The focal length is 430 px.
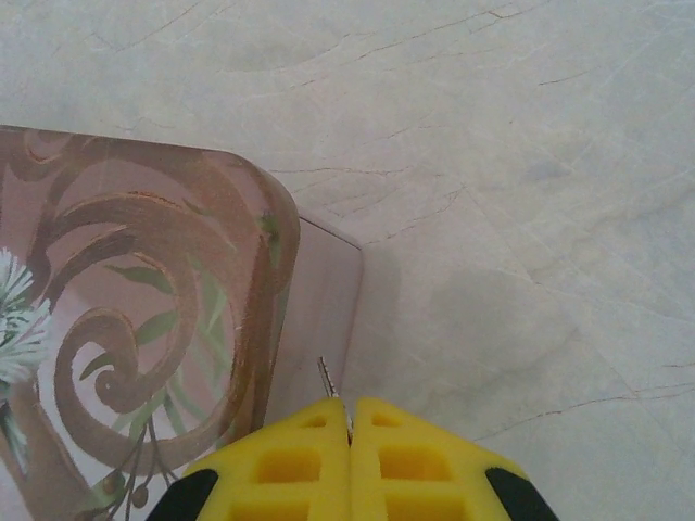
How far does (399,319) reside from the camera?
0.151m

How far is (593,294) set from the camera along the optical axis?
13.5 cm

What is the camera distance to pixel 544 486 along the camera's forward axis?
134 millimetres

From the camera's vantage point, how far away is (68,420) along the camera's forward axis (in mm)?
82

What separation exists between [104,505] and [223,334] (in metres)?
0.040

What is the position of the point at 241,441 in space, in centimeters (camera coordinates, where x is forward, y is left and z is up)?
(7.3, 1.7, -3.1)

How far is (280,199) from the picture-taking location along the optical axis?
79 mm

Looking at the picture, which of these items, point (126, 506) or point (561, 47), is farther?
point (561, 47)

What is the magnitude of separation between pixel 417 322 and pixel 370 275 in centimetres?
2.4

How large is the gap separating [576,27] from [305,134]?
10.1cm

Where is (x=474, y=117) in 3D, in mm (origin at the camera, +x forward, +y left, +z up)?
(150, -46, 51)

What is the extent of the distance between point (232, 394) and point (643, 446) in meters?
0.127

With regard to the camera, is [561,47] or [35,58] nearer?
[561,47]

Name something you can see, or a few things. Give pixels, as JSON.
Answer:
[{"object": "key", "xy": [327, 379]}]

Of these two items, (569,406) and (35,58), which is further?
(35,58)

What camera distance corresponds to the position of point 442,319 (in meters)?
0.147

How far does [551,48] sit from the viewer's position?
0.145 m

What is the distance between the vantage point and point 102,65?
0.199 meters
